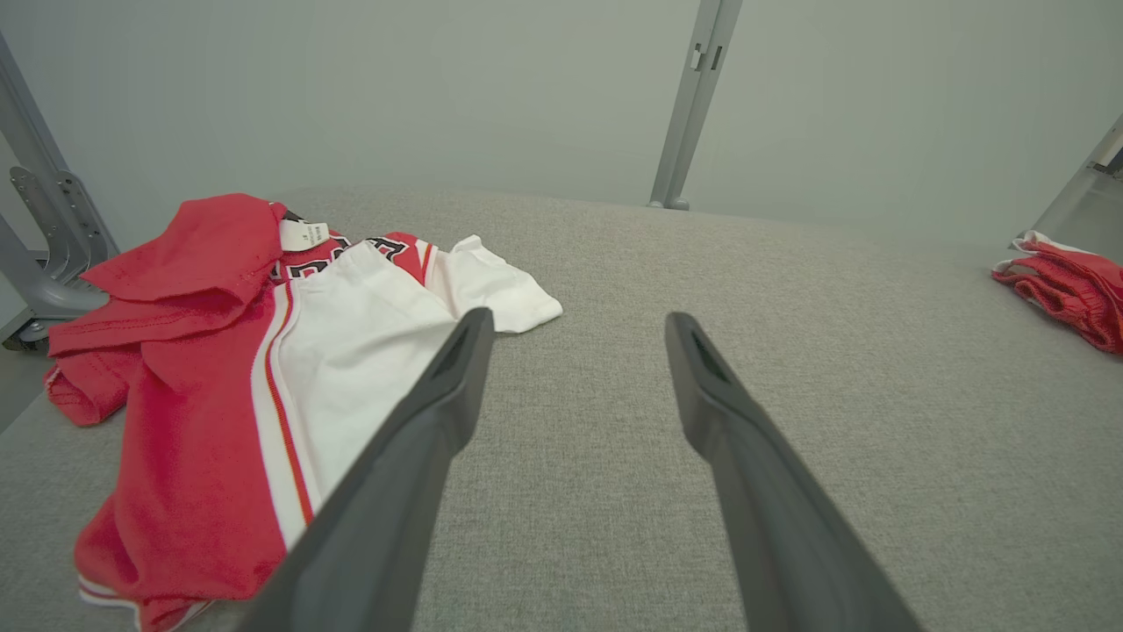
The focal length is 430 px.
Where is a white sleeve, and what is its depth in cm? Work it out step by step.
Location: (474, 279)
Edge pixels: (435, 253), (533, 326)
Size in the image = √((533 - 435)² + (326 - 253)²) = 122 px
Physical size ≈ 8.8 cm
Depth = focal length × physical size / size in the image = 430 × 8.8 / 122 = 31.0 cm
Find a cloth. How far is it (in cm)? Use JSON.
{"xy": [263, 374], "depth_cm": 20.9}
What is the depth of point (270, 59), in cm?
58.7
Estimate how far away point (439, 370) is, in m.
0.085
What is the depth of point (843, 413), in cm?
26.2
